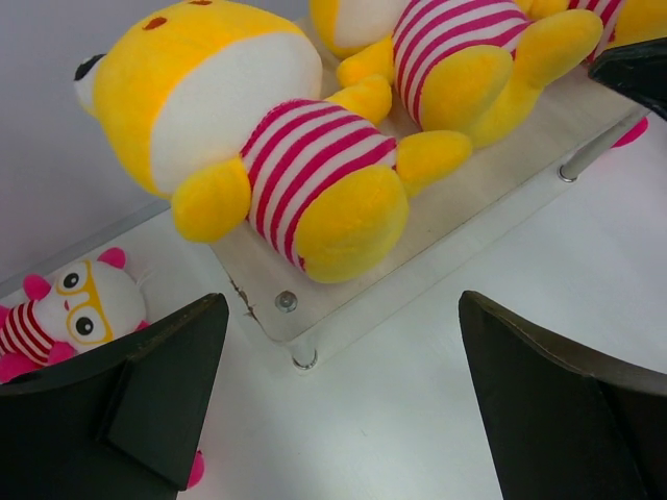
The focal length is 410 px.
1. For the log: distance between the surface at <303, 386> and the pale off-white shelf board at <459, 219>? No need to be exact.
Approx. 37 centimeters
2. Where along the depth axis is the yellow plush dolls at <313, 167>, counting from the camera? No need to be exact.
Approx. 18 centimeters
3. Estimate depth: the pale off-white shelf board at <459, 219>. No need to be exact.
Approx. 25 centimeters
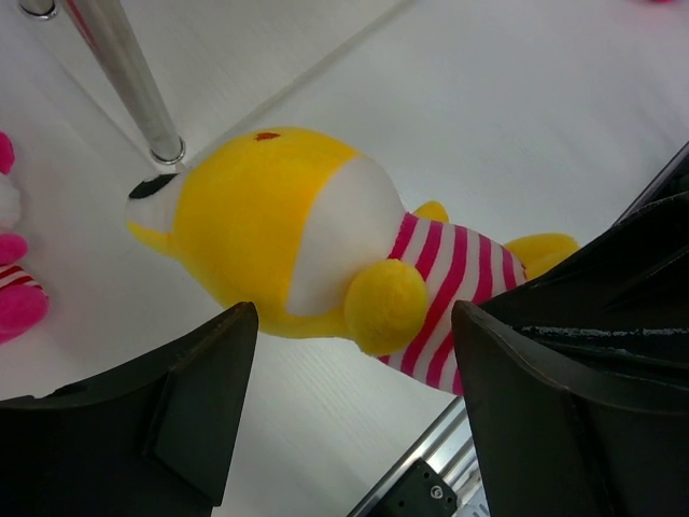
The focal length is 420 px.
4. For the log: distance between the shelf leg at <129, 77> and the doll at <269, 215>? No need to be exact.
Approx. 15 centimeters
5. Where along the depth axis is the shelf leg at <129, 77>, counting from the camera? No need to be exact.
Approx. 23 centimeters
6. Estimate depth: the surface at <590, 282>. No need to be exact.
Approx. 14 centimeters
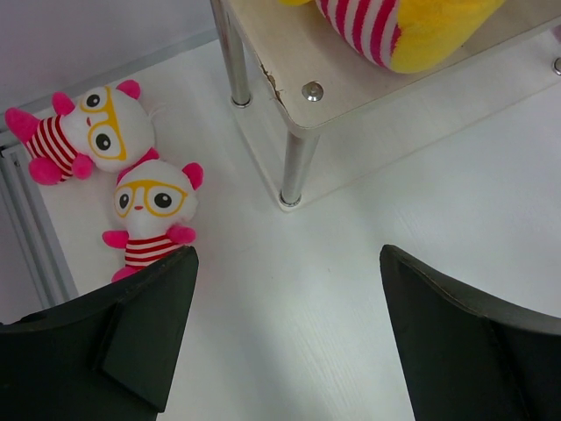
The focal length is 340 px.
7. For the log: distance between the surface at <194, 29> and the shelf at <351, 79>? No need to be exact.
Approx. 48 centimeters
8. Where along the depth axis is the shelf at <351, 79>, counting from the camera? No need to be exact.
Approx. 20 centimeters
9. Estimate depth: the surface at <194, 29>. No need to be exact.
Approx. 57 centimeters
